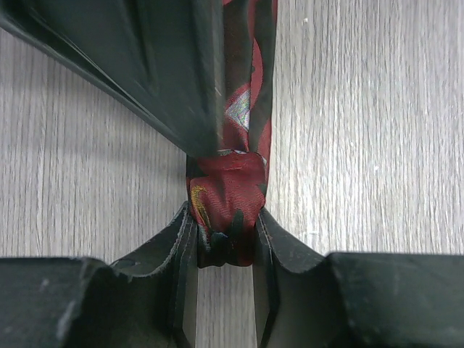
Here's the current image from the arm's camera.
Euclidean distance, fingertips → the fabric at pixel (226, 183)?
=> 3.6 cm
